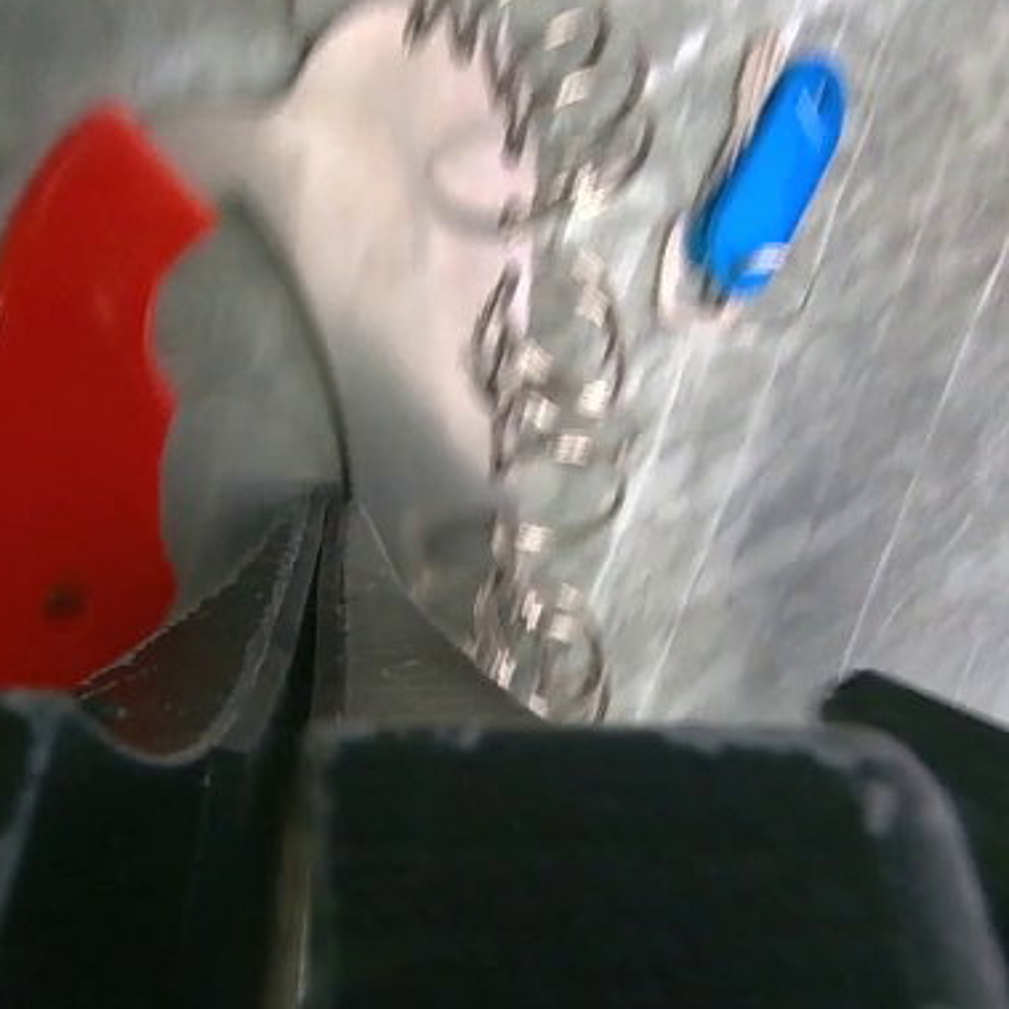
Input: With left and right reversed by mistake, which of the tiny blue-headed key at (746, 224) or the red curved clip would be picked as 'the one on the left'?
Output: the tiny blue-headed key
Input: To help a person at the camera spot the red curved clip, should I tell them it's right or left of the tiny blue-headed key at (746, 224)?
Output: left
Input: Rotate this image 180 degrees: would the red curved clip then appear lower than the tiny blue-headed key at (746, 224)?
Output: no
